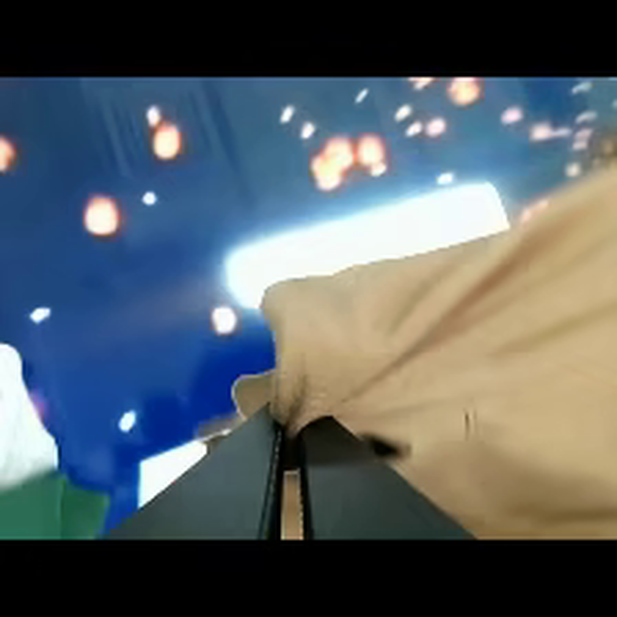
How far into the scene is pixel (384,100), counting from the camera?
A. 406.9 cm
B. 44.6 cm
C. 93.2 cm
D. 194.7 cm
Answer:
B
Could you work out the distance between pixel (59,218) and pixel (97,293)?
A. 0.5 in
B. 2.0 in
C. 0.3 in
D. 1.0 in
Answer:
B
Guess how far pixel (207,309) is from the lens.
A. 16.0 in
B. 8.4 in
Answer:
A
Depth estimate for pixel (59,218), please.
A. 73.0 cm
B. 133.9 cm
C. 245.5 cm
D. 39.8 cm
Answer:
D
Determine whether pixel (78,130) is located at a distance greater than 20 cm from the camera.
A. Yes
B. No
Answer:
A
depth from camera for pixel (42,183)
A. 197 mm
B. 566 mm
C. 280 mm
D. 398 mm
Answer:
D
